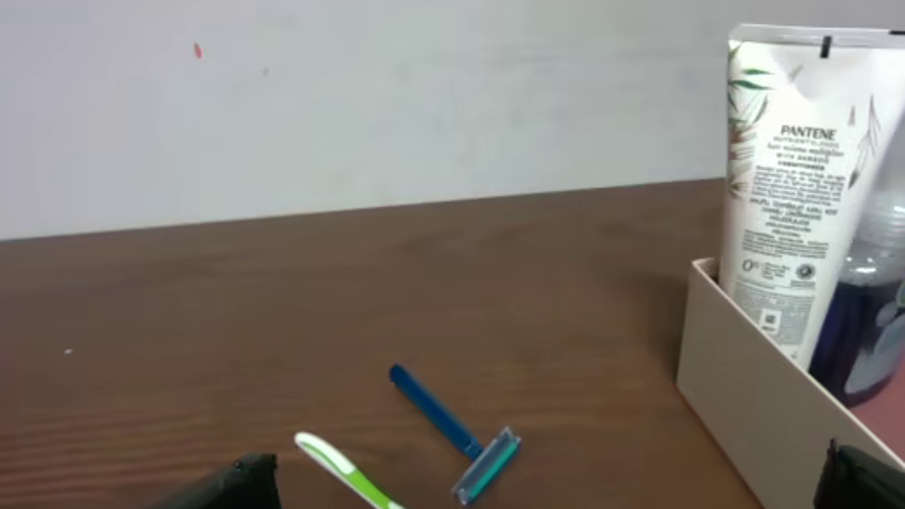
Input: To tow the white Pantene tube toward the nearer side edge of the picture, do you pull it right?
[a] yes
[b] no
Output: [a]
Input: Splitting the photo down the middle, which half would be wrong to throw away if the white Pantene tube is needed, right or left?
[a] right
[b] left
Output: [a]
